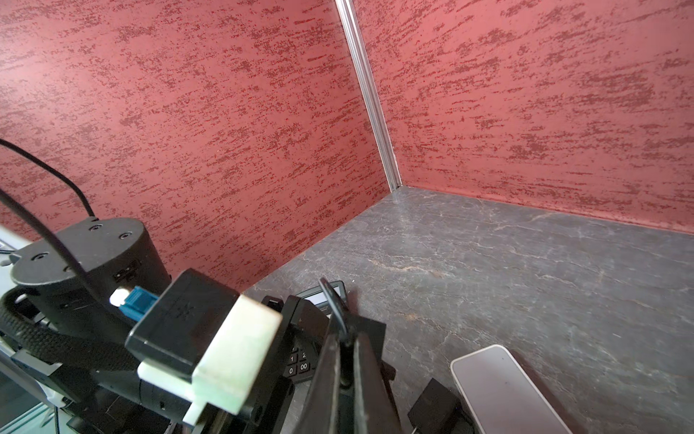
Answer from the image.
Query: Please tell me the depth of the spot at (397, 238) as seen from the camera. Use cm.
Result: 59.4 cm
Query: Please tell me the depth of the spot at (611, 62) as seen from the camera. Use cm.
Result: 34.5 cm
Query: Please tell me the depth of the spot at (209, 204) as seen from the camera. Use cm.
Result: 63.3 cm
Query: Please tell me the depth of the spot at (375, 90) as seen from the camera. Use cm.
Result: 77.5 cm
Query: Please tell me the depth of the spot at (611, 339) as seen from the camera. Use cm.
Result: 27.6 cm
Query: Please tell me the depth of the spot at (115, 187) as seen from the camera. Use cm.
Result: 54.0 cm
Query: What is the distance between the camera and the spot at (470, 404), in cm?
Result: 25.5 cm
